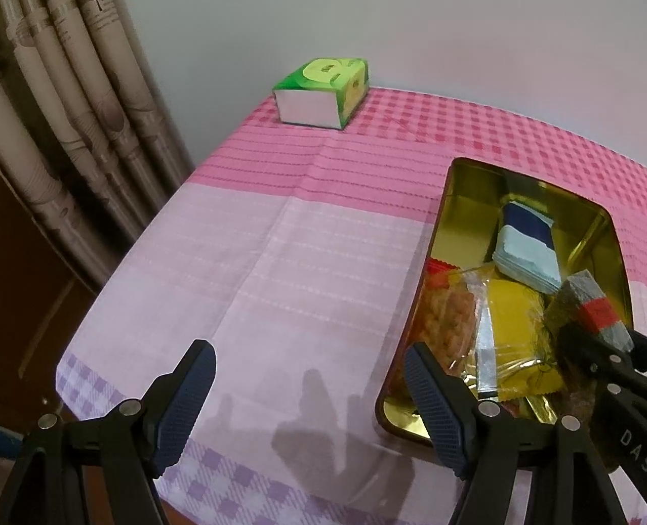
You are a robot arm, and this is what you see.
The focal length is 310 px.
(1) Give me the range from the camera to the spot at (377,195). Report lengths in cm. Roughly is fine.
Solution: 30 centimetres
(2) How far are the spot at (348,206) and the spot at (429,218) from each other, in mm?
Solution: 78 millimetres
